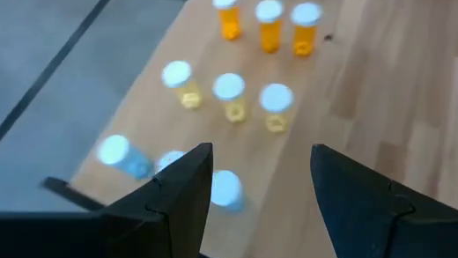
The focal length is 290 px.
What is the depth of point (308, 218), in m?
0.39
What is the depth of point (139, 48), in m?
1.66
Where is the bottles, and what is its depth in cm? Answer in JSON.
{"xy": [269, 25], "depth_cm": 30.0}
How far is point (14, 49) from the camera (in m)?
1.79
